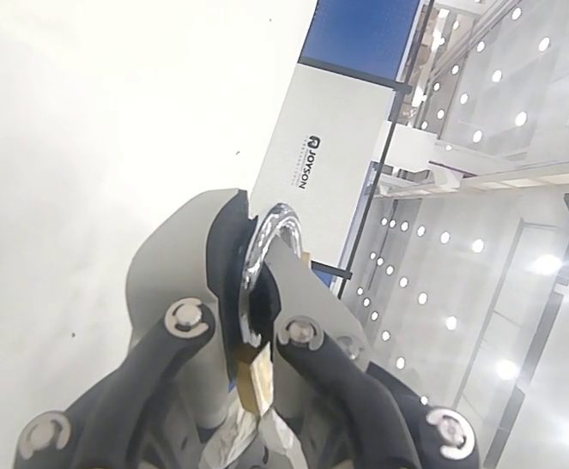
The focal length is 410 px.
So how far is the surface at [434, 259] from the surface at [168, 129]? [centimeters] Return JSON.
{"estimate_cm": 668.0}

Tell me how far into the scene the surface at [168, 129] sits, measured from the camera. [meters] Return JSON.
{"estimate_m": 0.220}

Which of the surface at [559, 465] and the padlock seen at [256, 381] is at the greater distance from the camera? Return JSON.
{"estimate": "surface at [559, 465]"}

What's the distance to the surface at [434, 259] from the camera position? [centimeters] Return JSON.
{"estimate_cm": 645.1}

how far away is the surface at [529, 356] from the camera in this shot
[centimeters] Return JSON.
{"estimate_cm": 443.8}

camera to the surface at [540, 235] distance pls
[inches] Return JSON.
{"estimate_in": 189.7}

